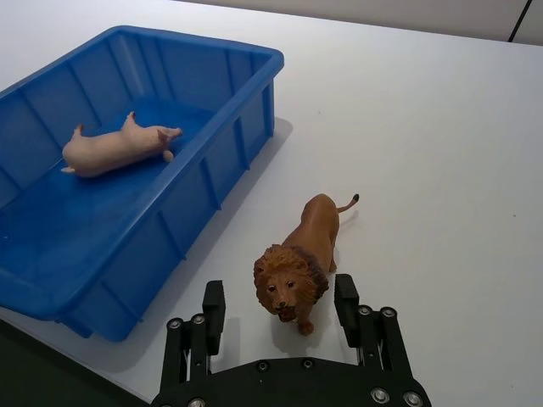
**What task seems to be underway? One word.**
Sorting

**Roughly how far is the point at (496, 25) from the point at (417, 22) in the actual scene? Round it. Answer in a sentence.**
I'd say 0.09 m.

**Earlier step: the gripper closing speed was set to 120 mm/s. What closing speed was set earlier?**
The gripper closing speed was set to 120 mm/s.

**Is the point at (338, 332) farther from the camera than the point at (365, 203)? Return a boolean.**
False

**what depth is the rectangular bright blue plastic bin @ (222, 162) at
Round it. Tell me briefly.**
Depth: 0.24 m.

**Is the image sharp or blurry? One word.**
Sharp

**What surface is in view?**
It is a plain white tabletop.

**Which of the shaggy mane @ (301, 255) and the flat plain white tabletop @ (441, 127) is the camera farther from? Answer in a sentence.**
The flat plain white tabletop lies farther out.

